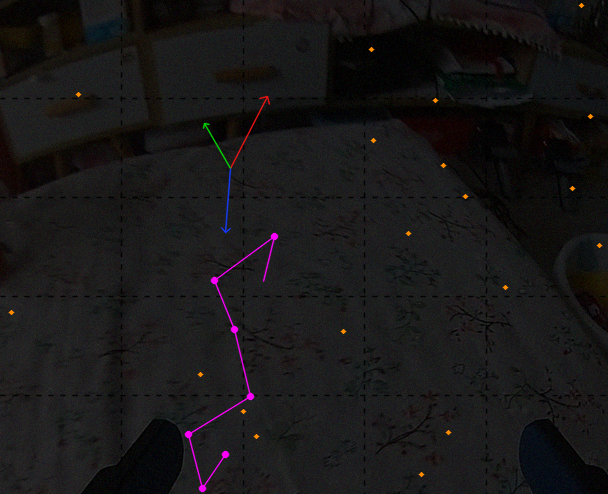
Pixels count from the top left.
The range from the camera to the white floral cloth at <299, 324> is 11.2 inches.
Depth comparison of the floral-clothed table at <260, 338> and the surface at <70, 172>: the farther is the surface at <70, 172>.
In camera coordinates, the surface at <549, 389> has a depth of 9.1 inches.
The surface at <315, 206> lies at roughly 15.2 inches from the camera.
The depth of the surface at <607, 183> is 40.6 inches.
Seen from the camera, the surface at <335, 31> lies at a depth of 29.5 inches.
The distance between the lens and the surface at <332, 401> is 9.4 inches.
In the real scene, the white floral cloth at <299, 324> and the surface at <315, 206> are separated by 5.5 inches, point to point.
